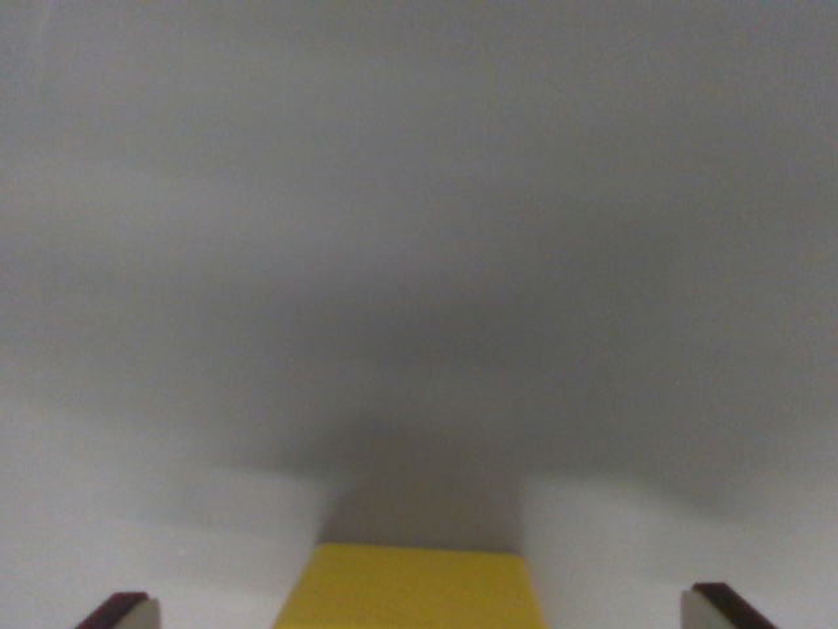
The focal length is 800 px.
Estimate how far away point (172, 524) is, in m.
0.165
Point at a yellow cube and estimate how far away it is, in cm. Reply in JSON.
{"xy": [356, 586], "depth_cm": 14.2}
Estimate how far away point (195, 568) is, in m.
0.165
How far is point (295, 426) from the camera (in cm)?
16.4
